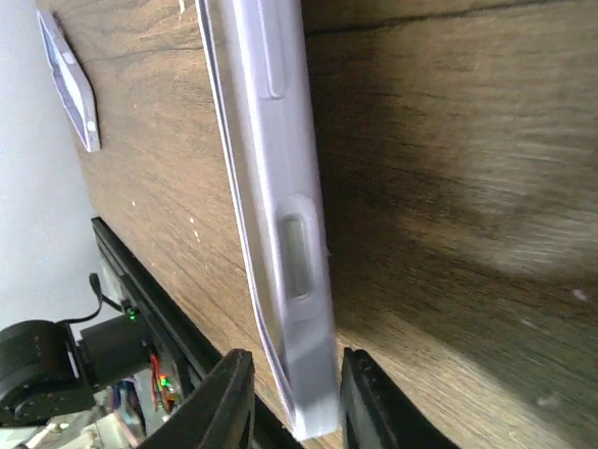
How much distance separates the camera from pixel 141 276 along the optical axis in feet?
1.38

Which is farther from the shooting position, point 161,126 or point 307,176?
point 161,126

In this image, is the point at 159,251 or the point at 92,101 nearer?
the point at 159,251

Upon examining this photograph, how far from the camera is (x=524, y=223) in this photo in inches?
2.95

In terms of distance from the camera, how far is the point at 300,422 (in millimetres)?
97

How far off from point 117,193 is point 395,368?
1.138 feet

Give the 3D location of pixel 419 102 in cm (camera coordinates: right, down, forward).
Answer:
(2.6, -2.6, 8.6)

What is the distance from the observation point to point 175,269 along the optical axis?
0.951ft

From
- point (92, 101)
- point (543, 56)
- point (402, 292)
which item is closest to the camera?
point (543, 56)

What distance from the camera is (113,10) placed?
0.24 meters

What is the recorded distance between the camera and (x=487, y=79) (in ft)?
0.24

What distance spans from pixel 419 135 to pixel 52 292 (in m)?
0.71

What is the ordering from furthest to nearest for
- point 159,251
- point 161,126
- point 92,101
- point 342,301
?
point 92,101 > point 159,251 > point 161,126 > point 342,301

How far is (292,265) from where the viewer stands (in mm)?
87

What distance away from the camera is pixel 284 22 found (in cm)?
7.6

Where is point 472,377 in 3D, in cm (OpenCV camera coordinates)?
(4.1, 3.6, 9.4)

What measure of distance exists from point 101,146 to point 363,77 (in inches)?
14.29

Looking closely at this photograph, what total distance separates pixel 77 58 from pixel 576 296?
0.43m

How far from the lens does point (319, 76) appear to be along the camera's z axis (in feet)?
0.36

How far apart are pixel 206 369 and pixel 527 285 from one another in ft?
0.88

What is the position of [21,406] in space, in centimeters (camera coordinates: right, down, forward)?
(-22.6, 14.9, 31.5)

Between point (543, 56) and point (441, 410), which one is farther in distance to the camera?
point (441, 410)

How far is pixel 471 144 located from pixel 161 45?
16.9cm
